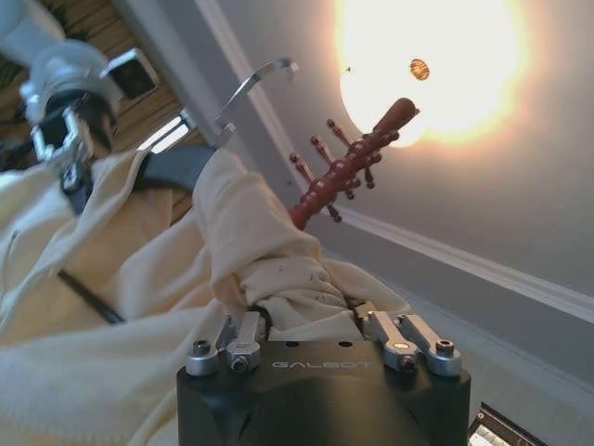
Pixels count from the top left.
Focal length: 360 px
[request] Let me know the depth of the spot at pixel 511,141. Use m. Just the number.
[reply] 2.029
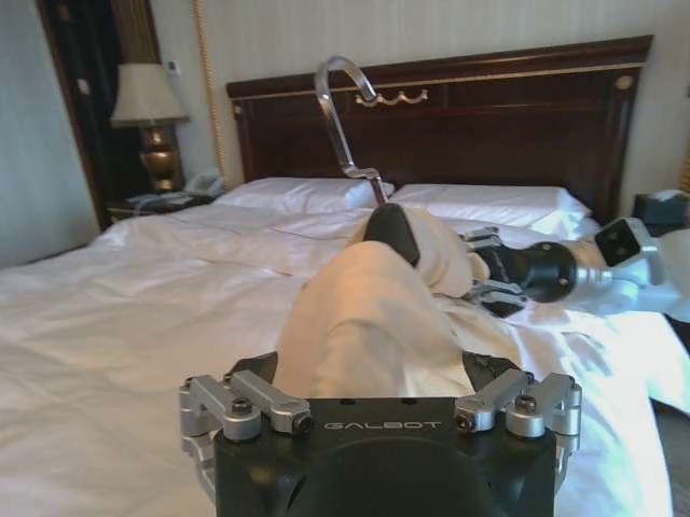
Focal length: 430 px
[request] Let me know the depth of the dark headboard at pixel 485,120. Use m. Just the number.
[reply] 1.798
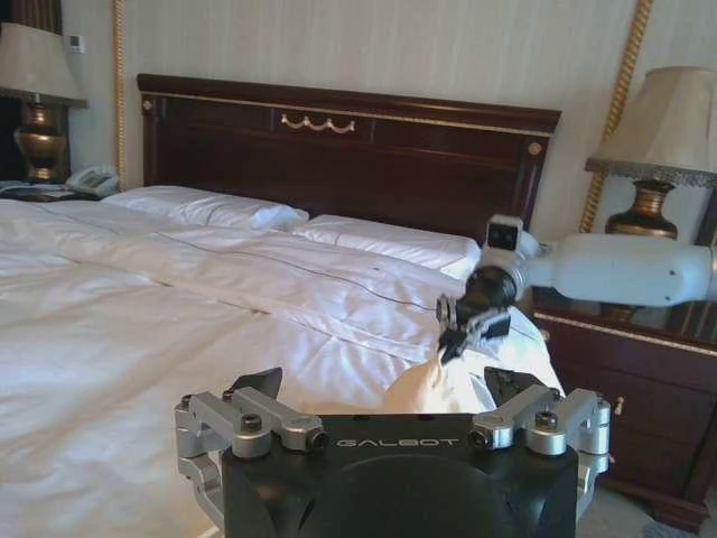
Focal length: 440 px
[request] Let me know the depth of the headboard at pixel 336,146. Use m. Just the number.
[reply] 1.945
